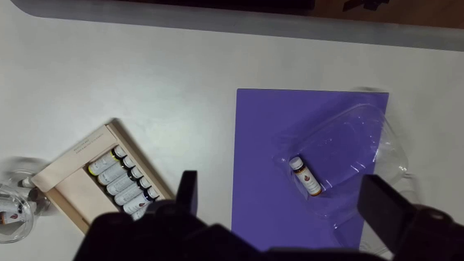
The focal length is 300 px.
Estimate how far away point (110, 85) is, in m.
0.518
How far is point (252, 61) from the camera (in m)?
0.502
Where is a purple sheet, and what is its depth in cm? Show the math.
Pixel: (260, 127)
Opposite edges: (233, 168), (405, 173)
Apparent size = √((405 - 233)² + (173 - 168)²) = 172 px
True size ≈ 31.8 cm
Distance from the camera = focal length × true size / apparent size = 300 × 31.8 / 172 = 55.5 cm
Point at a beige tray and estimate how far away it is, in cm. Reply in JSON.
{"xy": [76, 156], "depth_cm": 53.2}
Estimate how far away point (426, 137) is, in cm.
54.0
